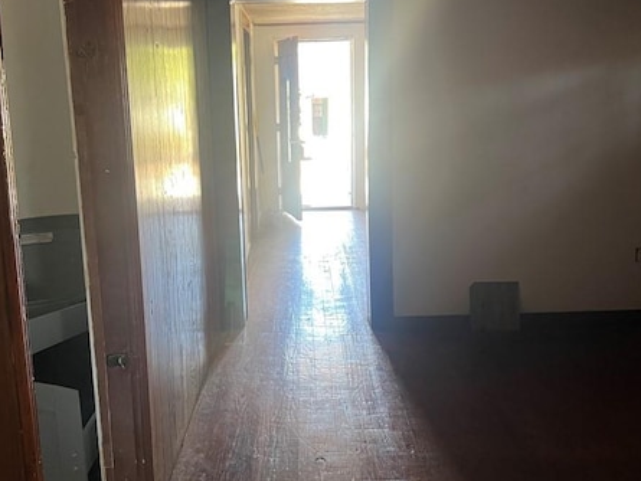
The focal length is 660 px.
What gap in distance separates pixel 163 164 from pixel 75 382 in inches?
35.6

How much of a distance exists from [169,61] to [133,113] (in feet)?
2.43

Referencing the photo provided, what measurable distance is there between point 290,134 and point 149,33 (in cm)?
538

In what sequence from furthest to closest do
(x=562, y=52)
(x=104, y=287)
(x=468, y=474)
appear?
(x=562, y=52)
(x=468, y=474)
(x=104, y=287)

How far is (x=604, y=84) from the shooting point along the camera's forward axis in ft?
12.8

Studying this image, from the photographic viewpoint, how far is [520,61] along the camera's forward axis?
3854mm

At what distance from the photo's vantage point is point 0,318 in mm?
961

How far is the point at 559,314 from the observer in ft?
13.6

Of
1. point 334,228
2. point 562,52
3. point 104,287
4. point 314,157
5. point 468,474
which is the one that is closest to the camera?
point 104,287

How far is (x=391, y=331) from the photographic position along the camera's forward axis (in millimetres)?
4121

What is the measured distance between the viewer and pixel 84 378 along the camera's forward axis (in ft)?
8.36

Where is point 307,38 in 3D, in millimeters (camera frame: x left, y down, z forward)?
(155, -2391, 7710)

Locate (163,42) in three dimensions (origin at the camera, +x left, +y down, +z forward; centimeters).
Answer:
(63, -79, 258)

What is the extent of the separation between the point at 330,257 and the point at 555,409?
3059mm

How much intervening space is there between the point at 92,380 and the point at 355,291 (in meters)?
2.81

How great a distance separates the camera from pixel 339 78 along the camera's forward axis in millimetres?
8413

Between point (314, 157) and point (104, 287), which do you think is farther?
point (314, 157)

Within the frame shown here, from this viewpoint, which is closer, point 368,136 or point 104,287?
point 104,287

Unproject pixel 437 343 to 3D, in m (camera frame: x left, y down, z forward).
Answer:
(-0.69, 0.61, 3.98)

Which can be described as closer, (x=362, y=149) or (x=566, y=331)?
(x=566, y=331)

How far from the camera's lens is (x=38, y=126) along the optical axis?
8.44ft

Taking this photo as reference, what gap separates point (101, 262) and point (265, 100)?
19.1ft

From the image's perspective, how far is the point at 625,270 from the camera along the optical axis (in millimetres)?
4136
